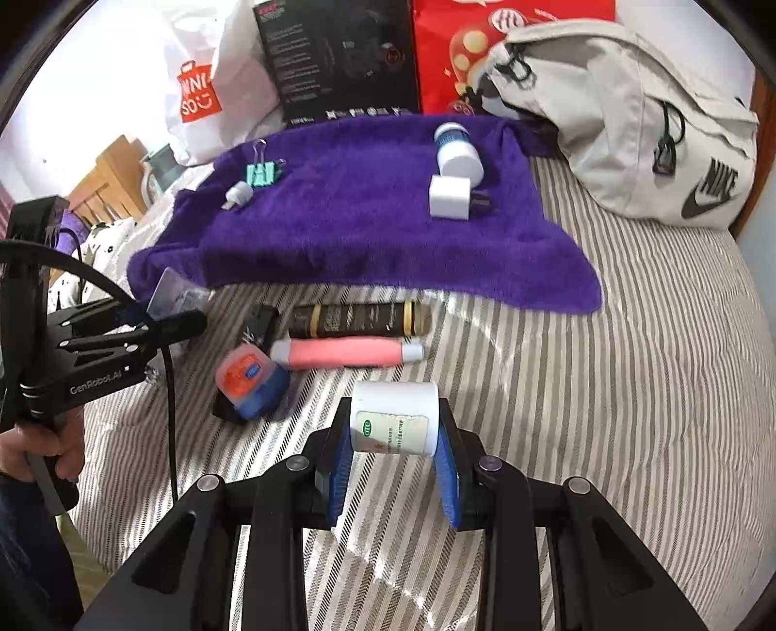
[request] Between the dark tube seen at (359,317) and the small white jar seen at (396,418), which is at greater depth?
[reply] The dark tube is more distant.
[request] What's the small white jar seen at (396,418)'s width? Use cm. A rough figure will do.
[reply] It measures about 3 cm.
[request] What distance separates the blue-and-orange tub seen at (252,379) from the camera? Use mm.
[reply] 142 mm from the camera.
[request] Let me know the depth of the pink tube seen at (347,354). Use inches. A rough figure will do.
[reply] 6 in from the camera.
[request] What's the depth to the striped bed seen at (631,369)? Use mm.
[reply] It's about 139 mm away.
